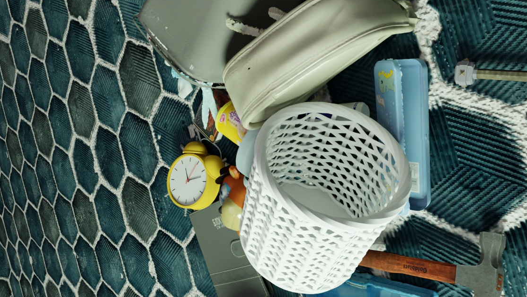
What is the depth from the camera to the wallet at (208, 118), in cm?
84.7
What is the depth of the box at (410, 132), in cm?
57.8
